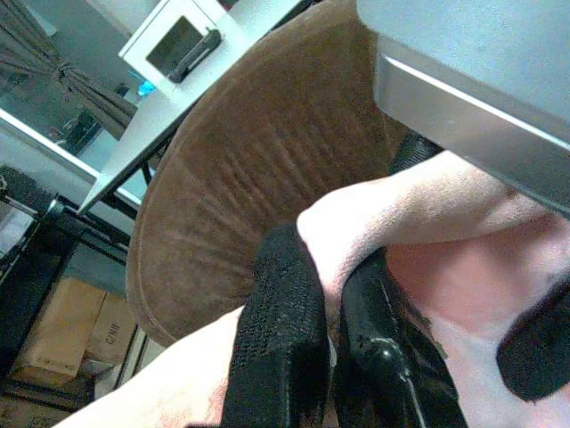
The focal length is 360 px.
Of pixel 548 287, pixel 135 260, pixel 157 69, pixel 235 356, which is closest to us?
pixel 235 356

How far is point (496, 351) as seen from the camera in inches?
4.65

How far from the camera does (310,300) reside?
0.066m

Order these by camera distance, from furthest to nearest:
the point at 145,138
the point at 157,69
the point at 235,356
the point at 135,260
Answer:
the point at 157,69, the point at 145,138, the point at 135,260, the point at 235,356

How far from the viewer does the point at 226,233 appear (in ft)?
2.435

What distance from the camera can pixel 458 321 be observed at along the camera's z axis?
0.382ft

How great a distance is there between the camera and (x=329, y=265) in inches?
2.81

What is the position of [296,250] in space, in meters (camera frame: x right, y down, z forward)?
(0.002, 0.008, 0.077)

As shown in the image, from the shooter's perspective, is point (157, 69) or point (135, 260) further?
point (157, 69)

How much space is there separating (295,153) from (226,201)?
18.1cm

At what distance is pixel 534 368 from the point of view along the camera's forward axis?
0.112 m

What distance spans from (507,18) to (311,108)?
529 mm

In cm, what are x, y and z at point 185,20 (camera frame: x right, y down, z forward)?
(-36.5, -68.7, 128.1)

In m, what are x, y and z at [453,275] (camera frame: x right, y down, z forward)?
(0.051, 0.019, 0.111)

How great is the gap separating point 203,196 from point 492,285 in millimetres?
657

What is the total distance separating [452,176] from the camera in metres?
0.079

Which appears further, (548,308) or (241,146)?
(241,146)

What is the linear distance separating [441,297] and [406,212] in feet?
0.166

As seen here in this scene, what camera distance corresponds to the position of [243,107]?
2.132 feet

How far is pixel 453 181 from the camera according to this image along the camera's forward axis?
0.079 m

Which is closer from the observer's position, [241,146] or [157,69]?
[241,146]

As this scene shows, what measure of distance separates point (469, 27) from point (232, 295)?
2.426ft
